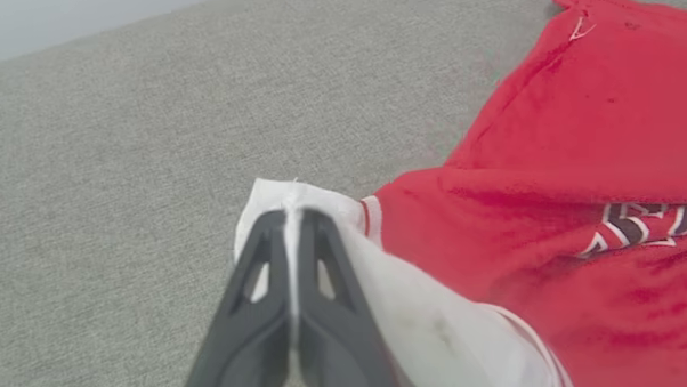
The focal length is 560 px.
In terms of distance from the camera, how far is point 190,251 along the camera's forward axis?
0.255 metres

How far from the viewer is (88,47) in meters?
0.418

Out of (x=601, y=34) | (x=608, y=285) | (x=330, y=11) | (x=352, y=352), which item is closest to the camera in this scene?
(x=352, y=352)

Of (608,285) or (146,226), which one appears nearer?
(608,285)

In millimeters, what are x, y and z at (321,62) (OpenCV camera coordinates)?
(-15, -84, 355)

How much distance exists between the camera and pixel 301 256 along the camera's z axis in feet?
0.290

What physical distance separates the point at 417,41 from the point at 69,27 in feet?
1.396

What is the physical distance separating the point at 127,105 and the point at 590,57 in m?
0.273

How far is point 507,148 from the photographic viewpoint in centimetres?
27.9

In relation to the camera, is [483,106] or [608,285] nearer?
[608,285]

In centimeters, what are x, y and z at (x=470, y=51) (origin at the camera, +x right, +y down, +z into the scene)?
(7.9, -8.9, 35.0)

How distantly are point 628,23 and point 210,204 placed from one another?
0.254 m

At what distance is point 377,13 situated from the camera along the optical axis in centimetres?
39.7

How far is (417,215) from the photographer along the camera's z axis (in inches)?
9.89

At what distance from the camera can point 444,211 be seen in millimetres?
248

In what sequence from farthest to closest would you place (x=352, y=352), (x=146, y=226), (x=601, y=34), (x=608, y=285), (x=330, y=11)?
(x=330, y=11) → (x=601, y=34) → (x=146, y=226) → (x=608, y=285) → (x=352, y=352)

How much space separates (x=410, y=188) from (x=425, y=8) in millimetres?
192

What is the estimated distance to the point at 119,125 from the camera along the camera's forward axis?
0.326 metres

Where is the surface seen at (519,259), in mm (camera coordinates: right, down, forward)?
(72, 27, 232)

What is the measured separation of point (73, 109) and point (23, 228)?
0.333 feet

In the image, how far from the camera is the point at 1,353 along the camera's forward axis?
22.6 cm

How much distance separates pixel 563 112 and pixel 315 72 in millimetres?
146
